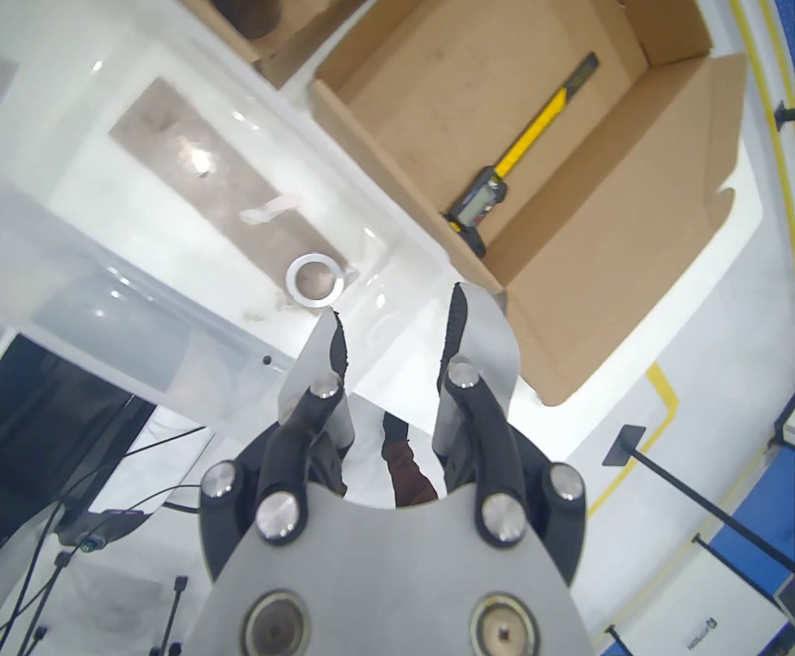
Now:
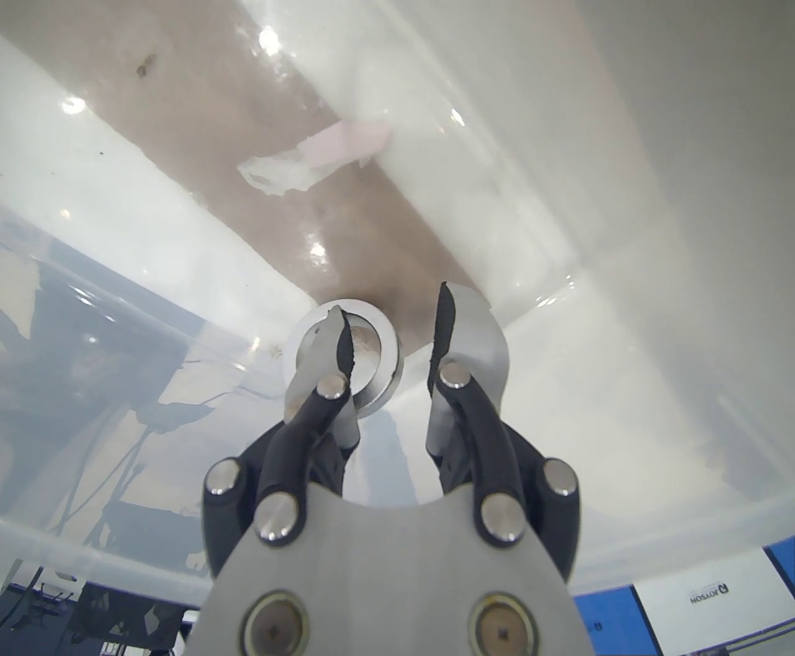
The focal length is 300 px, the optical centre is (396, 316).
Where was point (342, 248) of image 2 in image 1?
[283, 247]
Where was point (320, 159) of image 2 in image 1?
[274, 210]
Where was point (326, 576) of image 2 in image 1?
on the gripper
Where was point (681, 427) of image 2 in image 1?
hidden
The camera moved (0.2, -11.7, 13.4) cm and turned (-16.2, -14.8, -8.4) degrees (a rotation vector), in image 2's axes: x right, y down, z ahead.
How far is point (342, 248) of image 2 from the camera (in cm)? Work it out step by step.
Same point in image 1: (283, 247)
Lens distortion: small
Without the rotation = (283, 247) rotated by (16.2, 14.8, 8.4) degrees = (376, 144)
Shift in y = 144 − 248 = -104 px
Pixels from centre = 144 − 316 = -172 px
Depth = (focal length × move down − pixels from centre × move ahead) ÷ shift = (300 × (-11.7) − (-172) × 13.4) ÷ (-104) = (-3510 − (-2304.8)) ÷ (-104) = -1205.2 ÷ (-104) = 11.6 cm
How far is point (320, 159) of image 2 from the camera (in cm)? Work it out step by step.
Same point in image 1: (274, 210)
Lens distortion: small
Without the rotation = (274, 210) rotated by (16.2, 14.8, 8.4) degrees = (370, 99)
Shift in y = 99 − 159 = -60 px
Pixels from centre = 99 − 316 = -217 px
Depth = (focal length × move down − pixels from centre × move ahead) ÷ shift = (300 × (-11.7) − (-217) × 13.4) ÷ (-60) = (-3510 − (-2907.8)) ÷ (-60) = -602.2 ÷ (-60) = 10.0 cm
